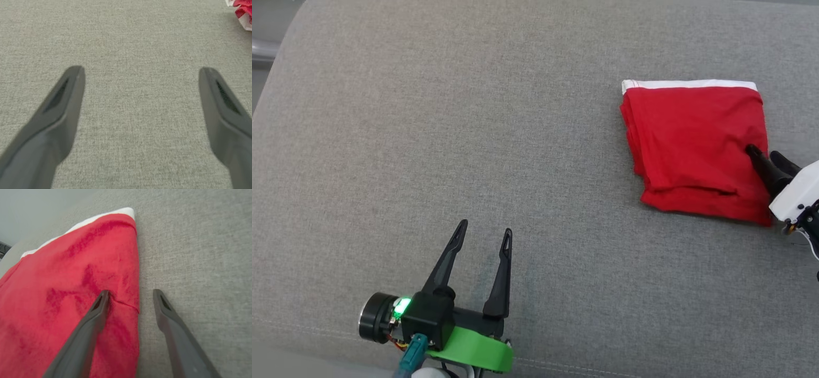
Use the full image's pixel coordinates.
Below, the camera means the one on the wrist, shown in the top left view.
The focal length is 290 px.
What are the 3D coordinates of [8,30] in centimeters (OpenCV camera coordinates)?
(-12.8, -7.0, 31.0)

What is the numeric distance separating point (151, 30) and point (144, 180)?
17.3cm

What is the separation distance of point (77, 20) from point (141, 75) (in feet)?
0.39

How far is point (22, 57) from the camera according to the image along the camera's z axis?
274 mm

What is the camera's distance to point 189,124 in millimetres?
222

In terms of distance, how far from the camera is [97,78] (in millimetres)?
254

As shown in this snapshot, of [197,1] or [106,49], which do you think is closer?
[106,49]

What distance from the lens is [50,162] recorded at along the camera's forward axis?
0.08 meters

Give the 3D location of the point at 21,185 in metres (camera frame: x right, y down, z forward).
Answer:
(-0.023, 0.020, 0.066)

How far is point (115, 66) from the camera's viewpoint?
0.27 metres

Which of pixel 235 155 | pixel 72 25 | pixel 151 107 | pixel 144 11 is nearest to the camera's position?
pixel 235 155

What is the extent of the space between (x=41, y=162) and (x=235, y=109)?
6.0 cm

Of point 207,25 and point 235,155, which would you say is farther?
point 207,25

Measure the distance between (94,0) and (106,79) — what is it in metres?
0.16

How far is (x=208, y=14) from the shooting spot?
13.39 inches

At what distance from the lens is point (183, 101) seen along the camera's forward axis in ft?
0.78

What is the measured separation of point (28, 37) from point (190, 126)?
7.48 inches

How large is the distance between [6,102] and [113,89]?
0.286 feet

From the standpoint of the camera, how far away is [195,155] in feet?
0.67

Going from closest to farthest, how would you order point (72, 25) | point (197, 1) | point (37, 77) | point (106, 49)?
1. point (37, 77)
2. point (106, 49)
3. point (72, 25)
4. point (197, 1)

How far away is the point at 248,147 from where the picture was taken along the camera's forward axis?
7.8cm

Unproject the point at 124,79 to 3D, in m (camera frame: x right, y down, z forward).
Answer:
(-0.001, -0.013, 0.253)

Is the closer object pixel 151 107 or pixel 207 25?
pixel 151 107
